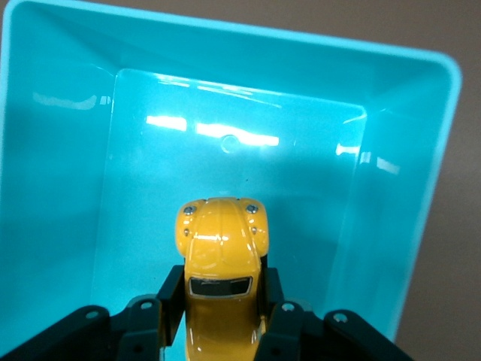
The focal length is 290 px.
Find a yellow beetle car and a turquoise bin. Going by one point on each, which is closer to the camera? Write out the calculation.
Yellow beetle car: at (221, 232), depth ≈ 13.9 cm
Turquoise bin: at (139, 113), depth ≈ 26.1 cm
Comparison: 13.9 < 26.1
Answer: yellow beetle car
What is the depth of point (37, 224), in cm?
19.7
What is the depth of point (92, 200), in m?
0.257
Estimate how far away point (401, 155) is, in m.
0.184
